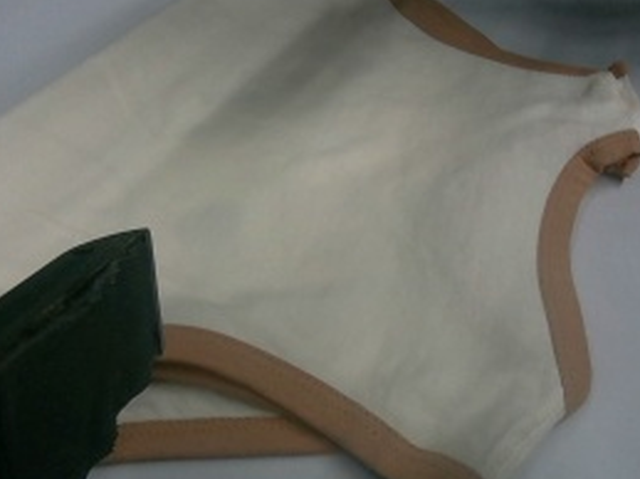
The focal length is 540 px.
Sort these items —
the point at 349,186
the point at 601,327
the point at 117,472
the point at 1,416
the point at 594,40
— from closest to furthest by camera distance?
the point at 1,416 → the point at 117,472 → the point at 601,327 → the point at 349,186 → the point at 594,40

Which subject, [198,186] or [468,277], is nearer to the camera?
[468,277]

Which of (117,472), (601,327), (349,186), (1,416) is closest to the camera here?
(1,416)

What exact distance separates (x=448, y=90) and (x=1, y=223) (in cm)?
18.8

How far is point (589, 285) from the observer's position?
0.587 feet

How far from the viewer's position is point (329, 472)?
145 mm

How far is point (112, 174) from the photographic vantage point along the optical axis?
0.214 meters

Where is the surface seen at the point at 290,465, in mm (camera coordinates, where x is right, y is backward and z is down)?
(-8, -146, 61)

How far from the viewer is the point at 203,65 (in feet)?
0.842

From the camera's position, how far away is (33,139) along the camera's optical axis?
22.7 centimetres

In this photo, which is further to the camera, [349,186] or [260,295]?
[349,186]

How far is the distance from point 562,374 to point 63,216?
7.03 inches

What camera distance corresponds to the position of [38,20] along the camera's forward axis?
28.0cm

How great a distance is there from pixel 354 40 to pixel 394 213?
0.377 feet

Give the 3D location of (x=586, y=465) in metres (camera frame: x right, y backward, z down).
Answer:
(0.075, -0.143, 0.063)

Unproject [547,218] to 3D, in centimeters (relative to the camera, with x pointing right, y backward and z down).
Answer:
(8.7, -19.7, -0.8)

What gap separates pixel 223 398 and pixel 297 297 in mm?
39

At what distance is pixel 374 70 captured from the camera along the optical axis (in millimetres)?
253

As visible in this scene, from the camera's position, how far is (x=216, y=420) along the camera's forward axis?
0.505 ft

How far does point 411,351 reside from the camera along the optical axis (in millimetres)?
165

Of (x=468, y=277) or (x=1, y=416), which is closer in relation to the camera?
(x=1, y=416)

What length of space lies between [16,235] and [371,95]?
0.495 ft

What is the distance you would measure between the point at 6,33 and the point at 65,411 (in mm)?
269
